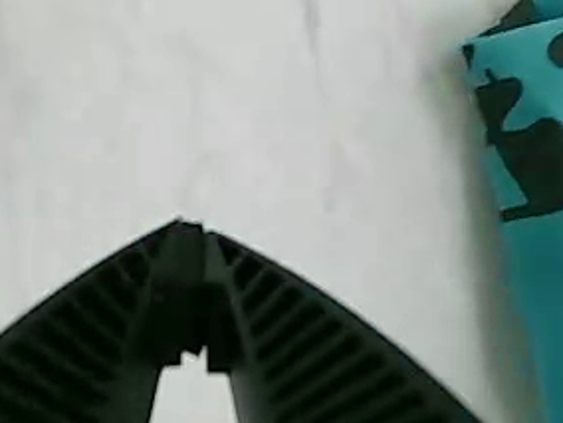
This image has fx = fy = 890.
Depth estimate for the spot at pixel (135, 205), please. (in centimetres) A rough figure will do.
~23cm

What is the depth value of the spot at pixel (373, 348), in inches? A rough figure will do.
~4in

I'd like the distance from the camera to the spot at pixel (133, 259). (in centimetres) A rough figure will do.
~12cm

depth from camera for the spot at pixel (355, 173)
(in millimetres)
~228mm

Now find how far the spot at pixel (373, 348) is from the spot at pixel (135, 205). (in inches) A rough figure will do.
~5in

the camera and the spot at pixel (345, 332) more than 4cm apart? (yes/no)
Yes

